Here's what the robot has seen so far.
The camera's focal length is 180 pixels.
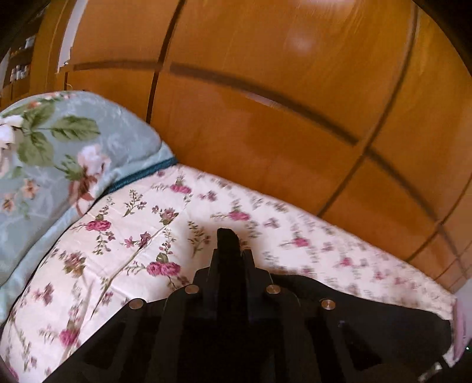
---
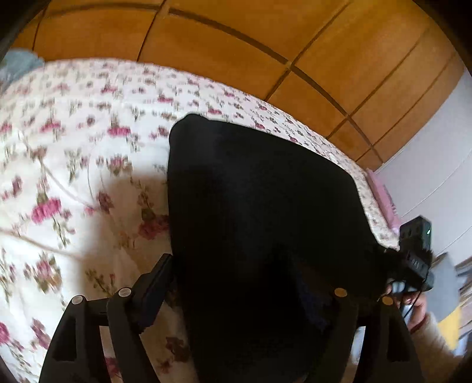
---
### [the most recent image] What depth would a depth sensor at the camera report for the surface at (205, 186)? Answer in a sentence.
It's 13.7 cm away.

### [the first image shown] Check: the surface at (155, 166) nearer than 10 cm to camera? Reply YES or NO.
NO

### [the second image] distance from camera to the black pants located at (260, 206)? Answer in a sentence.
Its depth is about 14.7 cm.

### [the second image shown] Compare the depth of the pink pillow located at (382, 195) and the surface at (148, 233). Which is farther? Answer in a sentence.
The pink pillow located at (382, 195) sits farther back.

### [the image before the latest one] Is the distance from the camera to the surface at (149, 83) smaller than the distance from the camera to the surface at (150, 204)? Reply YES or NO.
NO

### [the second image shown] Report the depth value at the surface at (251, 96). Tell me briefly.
About 43.7 cm from the camera.

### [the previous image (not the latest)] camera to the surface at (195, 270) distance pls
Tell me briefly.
17.0 cm, roughly.

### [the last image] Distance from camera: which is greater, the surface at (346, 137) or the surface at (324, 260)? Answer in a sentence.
The surface at (346, 137) lies farther out.

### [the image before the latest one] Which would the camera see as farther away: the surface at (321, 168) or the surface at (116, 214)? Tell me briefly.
Probably the surface at (321, 168).

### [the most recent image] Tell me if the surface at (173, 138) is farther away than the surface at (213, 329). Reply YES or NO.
YES

